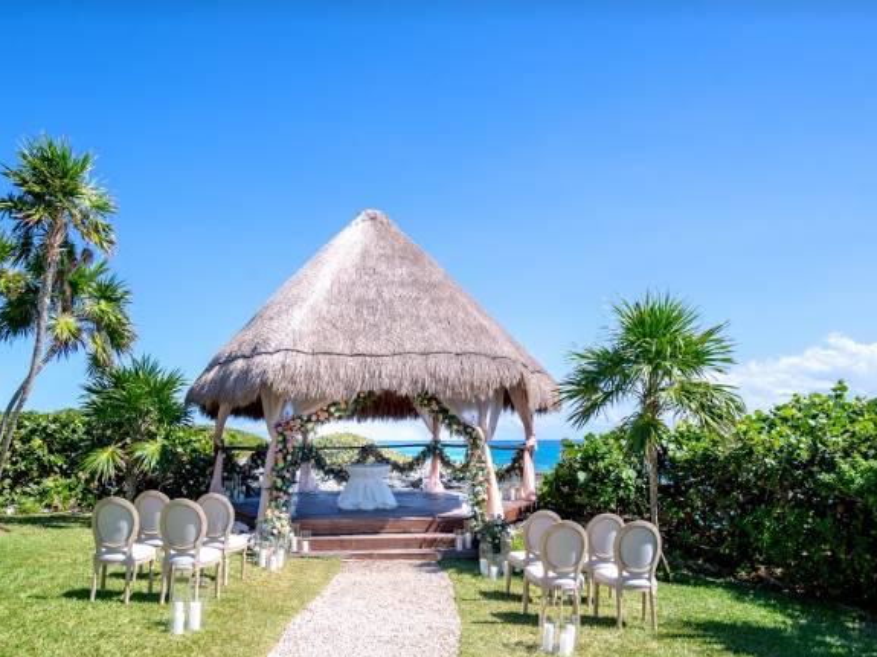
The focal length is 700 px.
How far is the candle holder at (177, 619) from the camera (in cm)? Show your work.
Endpoints: (179, 600), (177, 635)
True span ≈ 33.1 cm
Span in the image = sqrt((179 - 177)^2 + (635 - 600)^2) = 35 px
Depth = focal length * true span / span in the image = 700 * 33.1 / 35 = 662.0 cm
